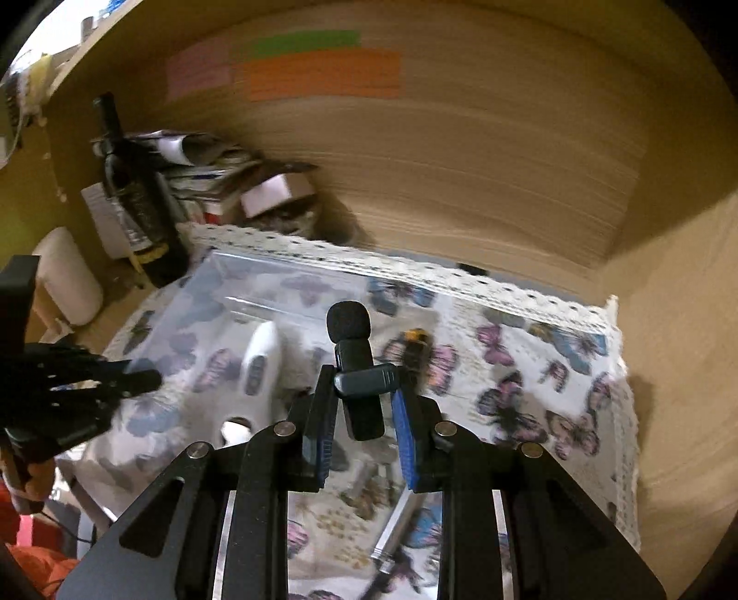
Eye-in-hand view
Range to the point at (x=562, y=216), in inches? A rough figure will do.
11 inches
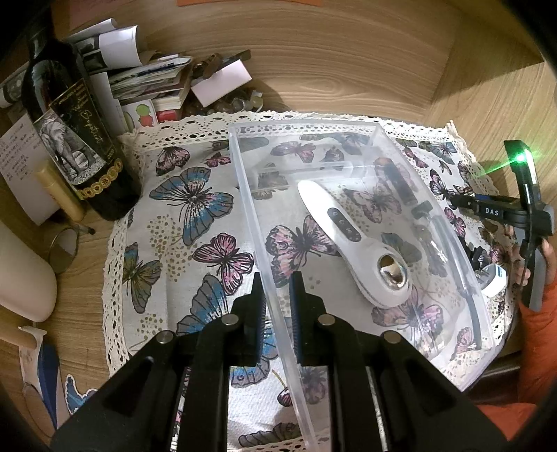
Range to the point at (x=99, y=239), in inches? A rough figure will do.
7 inches
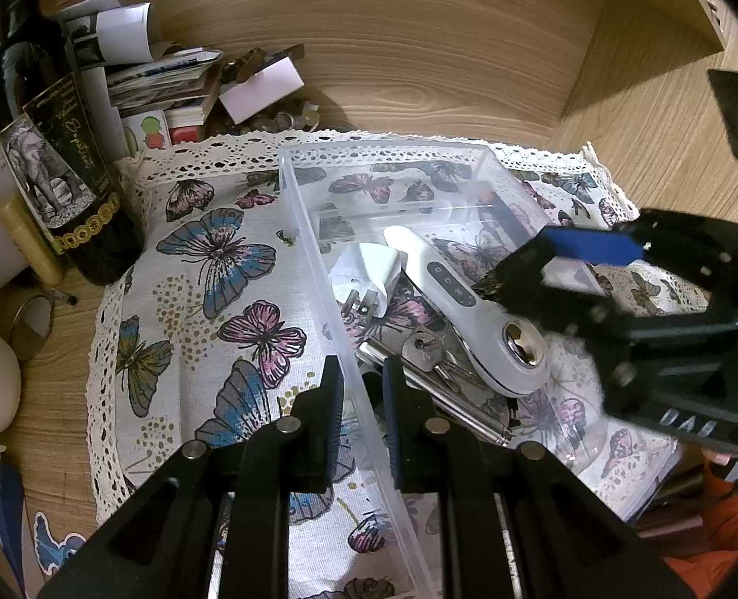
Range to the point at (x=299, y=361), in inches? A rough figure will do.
7 inches
